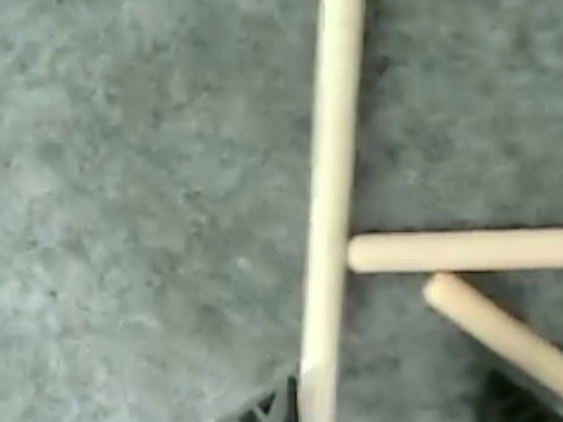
- camera depth of the surface at (x=463, y=291) (cm): 10
- estimated 3D distance, the surface at (x=415, y=65) to the surface at (x=427, y=373) (cm): 4
- estimated depth of the surface at (x=111, y=43) (cm): 11
- the surface at (x=536, y=175) depth (cm): 10
- distance camera to the surface at (x=427, y=373) (cm): 11
- the surface at (x=415, y=65) range from camera (cm): 10
- the surface at (x=459, y=146) z-depth (cm): 10
